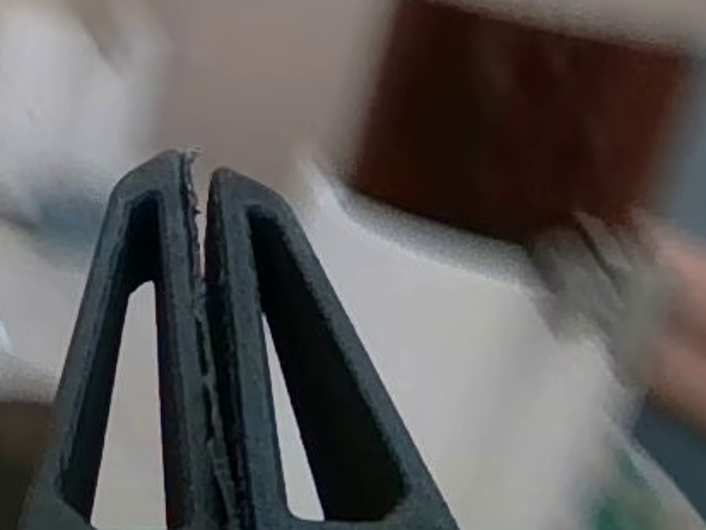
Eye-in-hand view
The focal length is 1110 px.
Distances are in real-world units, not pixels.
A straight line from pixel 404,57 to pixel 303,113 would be 1.11 m long.
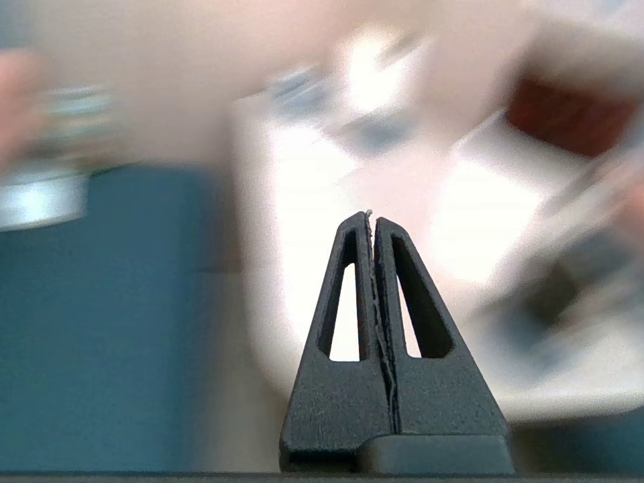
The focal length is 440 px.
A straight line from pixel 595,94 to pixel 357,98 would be 0.76 m long.
